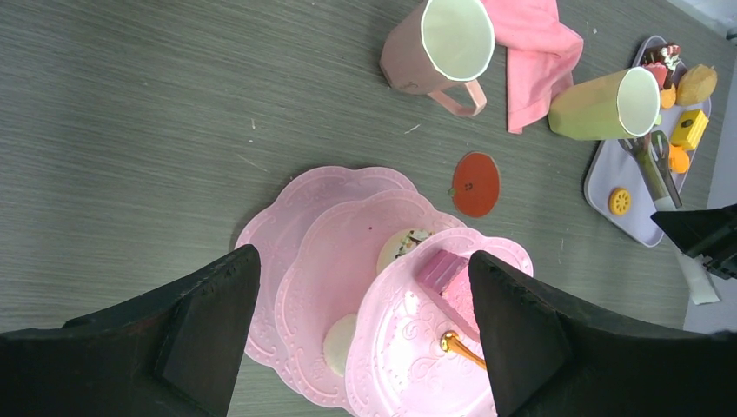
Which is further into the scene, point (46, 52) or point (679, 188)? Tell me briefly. Probably point (679, 188).
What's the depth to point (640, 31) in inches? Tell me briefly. Point (640, 31) sits about 24.0 inches away.
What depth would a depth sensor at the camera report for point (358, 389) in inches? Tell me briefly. It's about 8.5 inches away.
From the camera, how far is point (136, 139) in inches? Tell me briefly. 13.7 inches.
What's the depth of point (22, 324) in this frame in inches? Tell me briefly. Estimated at 12.8 inches.
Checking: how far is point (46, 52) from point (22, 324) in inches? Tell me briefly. Best guess: 9.3 inches.
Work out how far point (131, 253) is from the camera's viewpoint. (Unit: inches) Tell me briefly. Close to 13.9 inches.
